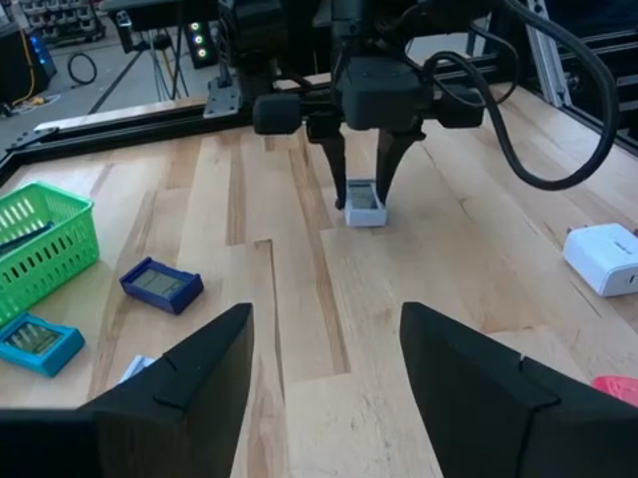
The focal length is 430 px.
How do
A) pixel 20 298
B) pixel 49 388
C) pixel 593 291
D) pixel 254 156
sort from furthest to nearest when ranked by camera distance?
pixel 254 156 > pixel 20 298 > pixel 593 291 > pixel 49 388

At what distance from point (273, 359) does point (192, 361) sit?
0.224 meters

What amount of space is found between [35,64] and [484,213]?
4381mm

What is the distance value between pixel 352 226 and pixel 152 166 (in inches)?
11.79

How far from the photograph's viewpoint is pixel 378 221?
0.388m

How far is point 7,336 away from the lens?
12.00 inches

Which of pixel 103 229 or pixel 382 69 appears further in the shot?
pixel 103 229

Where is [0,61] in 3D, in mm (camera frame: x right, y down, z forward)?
(-2616, -1459, 3348)

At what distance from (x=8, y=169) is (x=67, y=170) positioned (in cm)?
8.7

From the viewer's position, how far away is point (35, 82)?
356.7 centimetres

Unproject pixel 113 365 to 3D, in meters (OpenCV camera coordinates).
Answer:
(-0.146, 0.090, 0.294)

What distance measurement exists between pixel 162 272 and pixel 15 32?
13.871ft

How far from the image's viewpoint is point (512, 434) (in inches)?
2.52

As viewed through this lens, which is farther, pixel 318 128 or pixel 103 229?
pixel 103 229

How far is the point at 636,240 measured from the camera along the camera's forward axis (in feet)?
0.985

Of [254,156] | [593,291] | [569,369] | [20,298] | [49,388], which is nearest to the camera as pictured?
[569,369]

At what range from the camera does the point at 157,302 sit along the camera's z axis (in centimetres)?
33.1

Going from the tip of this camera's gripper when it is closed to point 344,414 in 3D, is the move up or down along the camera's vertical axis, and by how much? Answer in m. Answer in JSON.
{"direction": "down", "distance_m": 0.082}

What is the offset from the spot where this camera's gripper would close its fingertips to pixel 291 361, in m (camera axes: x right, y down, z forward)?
(-0.021, 0.061, 0.173)

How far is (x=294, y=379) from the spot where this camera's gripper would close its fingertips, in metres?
0.176

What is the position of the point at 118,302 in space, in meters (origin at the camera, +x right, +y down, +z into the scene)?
(-0.166, 0.052, 0.346)

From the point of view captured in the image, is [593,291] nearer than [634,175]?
Yes

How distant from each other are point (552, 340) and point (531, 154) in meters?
0.253

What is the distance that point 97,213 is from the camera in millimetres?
467

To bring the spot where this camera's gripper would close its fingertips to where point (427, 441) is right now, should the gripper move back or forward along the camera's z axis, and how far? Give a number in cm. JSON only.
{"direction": "forward", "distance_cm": 12.3}

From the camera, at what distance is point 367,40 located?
0.317 meters

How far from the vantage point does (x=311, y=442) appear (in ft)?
0.780
